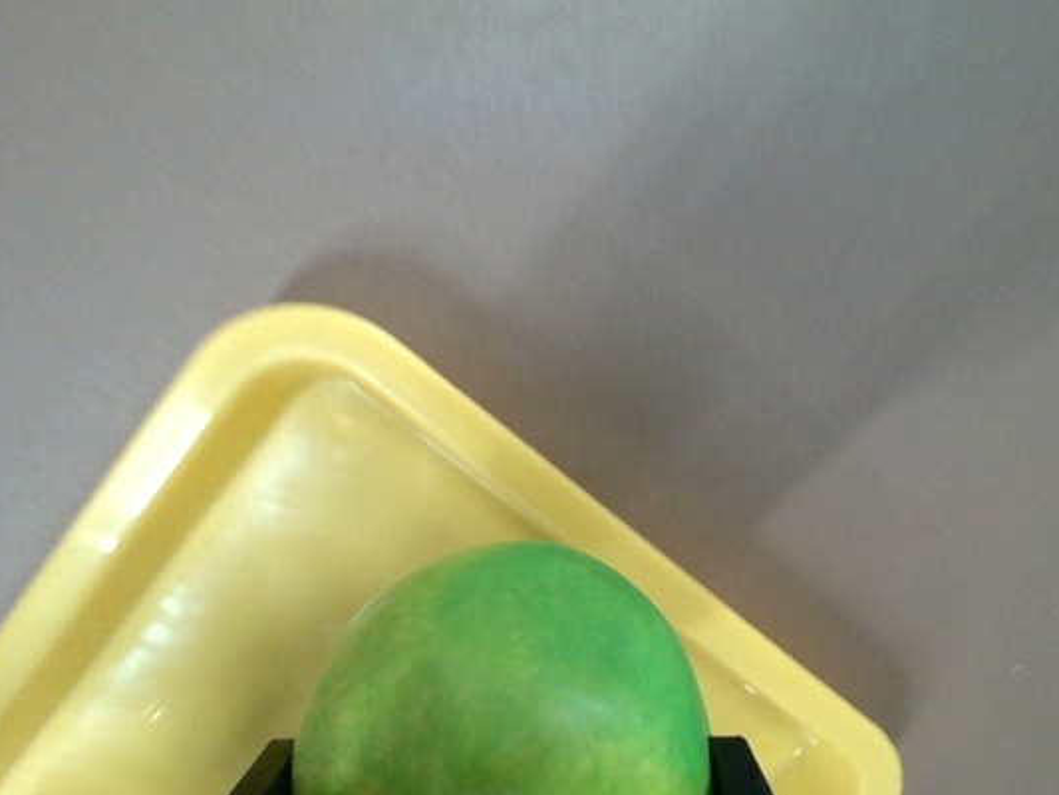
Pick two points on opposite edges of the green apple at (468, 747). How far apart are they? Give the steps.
Actual size: about 7.5 cm
Edge pixels: (295, 747), (708, 747)
Size in pixels = 708 - 295 = 413 px
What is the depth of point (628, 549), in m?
0.217
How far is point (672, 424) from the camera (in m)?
0.239
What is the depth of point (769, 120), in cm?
21.0
